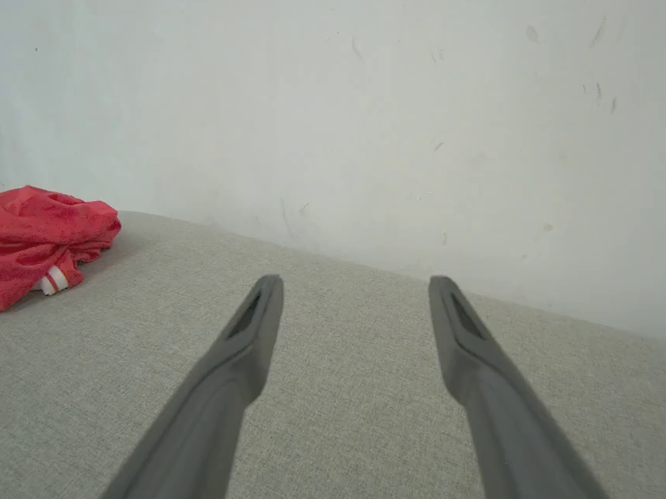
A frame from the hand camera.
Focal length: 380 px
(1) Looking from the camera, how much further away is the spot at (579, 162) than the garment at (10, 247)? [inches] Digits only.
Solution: 2.6
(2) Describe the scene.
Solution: Two dark gripper fingers reach over a grey, fabric-like surface with nothing between them. A crumpled red cloth with a small white patch lies at the left edge, and a scuffed white wall stands behind.
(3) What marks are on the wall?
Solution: Small dark scuffs and scratches.
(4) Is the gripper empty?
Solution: Yes, it's empty.
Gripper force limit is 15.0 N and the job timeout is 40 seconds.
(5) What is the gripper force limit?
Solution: The gripper force limit is 15.0 N.
